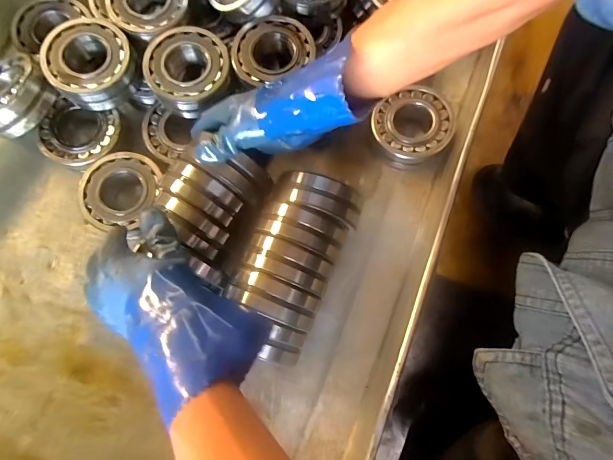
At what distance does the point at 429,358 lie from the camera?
0.614 metres

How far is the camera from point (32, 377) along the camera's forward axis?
469 millimetres

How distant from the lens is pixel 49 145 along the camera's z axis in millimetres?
499

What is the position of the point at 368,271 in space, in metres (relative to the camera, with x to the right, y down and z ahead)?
(0.091, 0.060, 0.519)

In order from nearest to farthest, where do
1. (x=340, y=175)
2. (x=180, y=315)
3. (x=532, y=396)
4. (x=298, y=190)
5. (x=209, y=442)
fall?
(x=532, y=396)
(x=209, y=442)
(x=180, y=315)
(x=298, y=190)
(x=340, y=175)

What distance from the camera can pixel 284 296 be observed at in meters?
0.387

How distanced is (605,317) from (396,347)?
1.114ft

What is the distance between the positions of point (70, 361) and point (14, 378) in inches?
2.84

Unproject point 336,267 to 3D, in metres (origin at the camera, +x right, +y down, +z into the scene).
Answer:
(0.044, 0.055, 0.515)

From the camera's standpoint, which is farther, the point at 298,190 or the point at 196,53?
the point at 196,53

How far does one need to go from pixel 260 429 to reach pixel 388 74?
1.068 feet

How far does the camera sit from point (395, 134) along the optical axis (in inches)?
20.11

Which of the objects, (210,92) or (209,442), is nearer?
(209,442)

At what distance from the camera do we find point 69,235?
1.687 ft

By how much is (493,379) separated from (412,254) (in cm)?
30.8

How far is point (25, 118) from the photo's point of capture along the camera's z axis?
0.492 metres

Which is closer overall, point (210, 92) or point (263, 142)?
point (263, 142)

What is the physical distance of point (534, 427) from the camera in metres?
0.205

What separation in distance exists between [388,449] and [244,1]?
72.8cm

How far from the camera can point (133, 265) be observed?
33.6 centimetres

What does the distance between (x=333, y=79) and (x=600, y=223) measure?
261 millimetres

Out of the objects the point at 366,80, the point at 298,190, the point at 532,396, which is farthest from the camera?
the point at 298,190

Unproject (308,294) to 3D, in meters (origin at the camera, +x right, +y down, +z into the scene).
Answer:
(0.003, 0.073, 0.401)
